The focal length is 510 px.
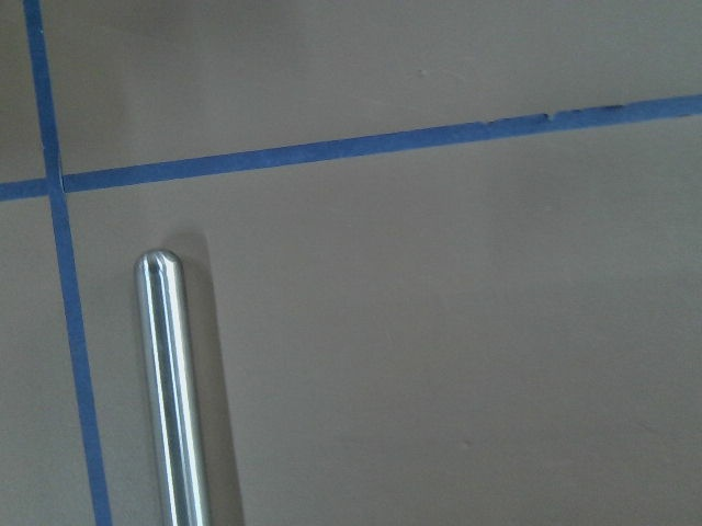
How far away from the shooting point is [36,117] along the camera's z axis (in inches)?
11.03

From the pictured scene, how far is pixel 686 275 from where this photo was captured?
0.25 meters

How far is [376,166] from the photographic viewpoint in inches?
10.41

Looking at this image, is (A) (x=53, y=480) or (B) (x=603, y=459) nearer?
(B) (x=603, y=459)

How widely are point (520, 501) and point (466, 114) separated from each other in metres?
0.20

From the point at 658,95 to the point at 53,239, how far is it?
1.069ft

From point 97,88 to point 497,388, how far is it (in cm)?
26.7

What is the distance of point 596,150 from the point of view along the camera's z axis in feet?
0.83

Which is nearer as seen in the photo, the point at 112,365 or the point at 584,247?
the point at 584,247

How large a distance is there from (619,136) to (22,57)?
0.32m

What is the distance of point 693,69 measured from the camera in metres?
0.25

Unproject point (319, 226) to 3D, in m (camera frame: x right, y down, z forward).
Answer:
(-0.017, -0.021, 0.269)

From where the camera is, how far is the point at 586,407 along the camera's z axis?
10.25 inches

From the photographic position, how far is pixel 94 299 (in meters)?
0.28

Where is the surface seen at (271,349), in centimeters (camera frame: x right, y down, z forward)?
(-4.3, 4.5, 27.4)

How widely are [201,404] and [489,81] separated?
0.23 m

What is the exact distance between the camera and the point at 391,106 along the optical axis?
0.26 metres

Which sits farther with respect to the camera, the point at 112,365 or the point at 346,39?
the point at 112,365

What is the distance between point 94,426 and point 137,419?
0.03m

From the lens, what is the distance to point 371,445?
0.27 meters

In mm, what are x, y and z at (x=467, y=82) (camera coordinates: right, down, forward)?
(59, -93, 258)
